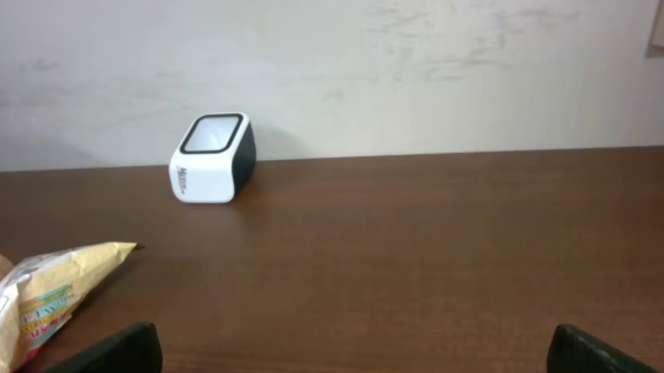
Who's farther from the camera here, the point at x=42, y=344 or the point at x=128, y=170?
point at x=128, y=170
Report the depth difference of the point at x=154, y=176 with respect to the point at x=287, y=313. Measure in centimetres. Number only.
30.8
What is the distance between the camera and the point at x=36, y=116 (centimetres)? Number only.
69.2
How far off is the point at x=27, y=52 from whoever took this picture (centimetres)? Number only.
64.0
29 cm — is the point at x=364, y=155 closer than that to the camera? True or false?
False
Give an estimate of the distance between the point at x=287, y=313 and the point at x=27, y=52. Measure in centimetres. Number only.
60.8
In the actual world, the point at x=364, y=155 is how far from the point at x=36, y=116 (centimetres)? Number only.
55.2
